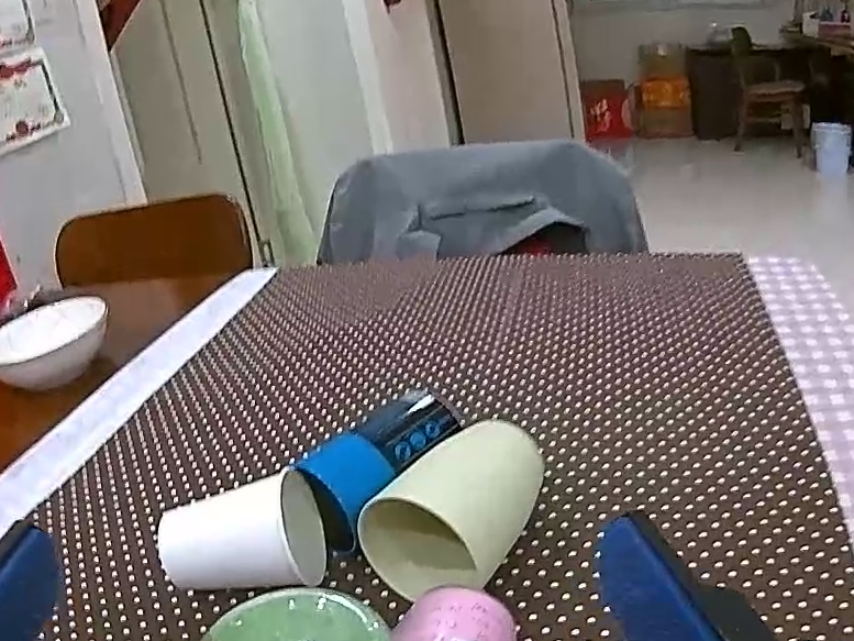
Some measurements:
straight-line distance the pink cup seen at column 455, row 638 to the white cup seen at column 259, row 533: 137 millimetres
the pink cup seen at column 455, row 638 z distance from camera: 278 millimetres
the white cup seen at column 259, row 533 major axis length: 102 millimetres
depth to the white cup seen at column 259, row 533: 373 millimetres
